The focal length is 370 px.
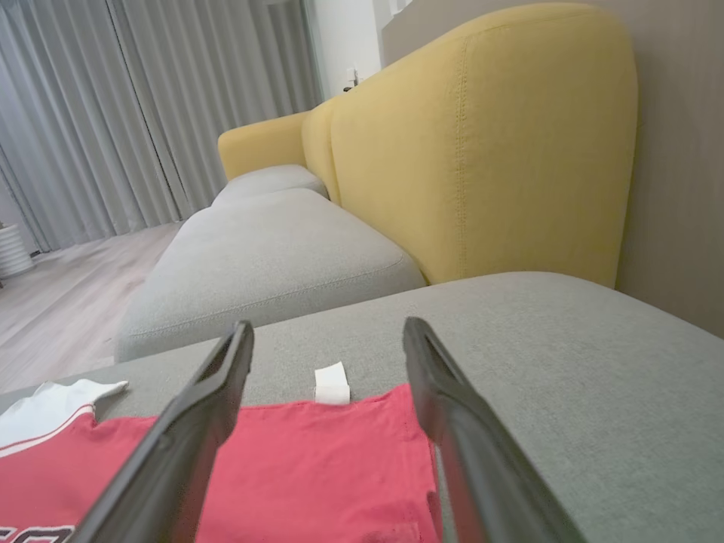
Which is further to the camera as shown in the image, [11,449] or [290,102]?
[290,102]

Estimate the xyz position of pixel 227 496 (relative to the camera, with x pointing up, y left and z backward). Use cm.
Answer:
(-13.0, 7.8, -19.8)

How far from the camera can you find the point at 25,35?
2.79 m

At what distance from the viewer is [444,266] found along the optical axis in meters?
0.66

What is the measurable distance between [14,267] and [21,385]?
7.063ft

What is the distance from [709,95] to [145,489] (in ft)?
2.35

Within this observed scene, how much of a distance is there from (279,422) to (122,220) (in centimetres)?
389.2

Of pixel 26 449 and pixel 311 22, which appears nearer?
pixel 26 449

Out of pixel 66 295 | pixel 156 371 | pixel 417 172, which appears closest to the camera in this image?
pixel 156 371

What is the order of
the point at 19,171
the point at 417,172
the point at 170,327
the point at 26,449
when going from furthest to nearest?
the point at 19,171, the point at 417,172, the point at 170,327, the point at 26,449

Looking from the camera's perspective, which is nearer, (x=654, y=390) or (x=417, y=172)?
(x=654, y=390)

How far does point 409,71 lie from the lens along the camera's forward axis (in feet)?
2.27

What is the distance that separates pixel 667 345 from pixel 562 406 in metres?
0.13

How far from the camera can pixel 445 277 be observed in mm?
663

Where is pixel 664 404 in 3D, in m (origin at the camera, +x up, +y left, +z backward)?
(-0.087, -0.198, -0.251)

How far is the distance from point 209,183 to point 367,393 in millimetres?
3638

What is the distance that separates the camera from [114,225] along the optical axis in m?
3.37

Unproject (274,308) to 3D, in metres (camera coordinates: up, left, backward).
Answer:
(-0.060, 0.145, -0.602)

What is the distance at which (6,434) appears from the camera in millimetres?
282

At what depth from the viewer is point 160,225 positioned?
3.47m

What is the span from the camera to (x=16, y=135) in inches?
116.40

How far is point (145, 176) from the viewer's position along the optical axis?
3.32m

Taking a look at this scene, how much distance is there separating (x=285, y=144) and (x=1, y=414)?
2611 mm
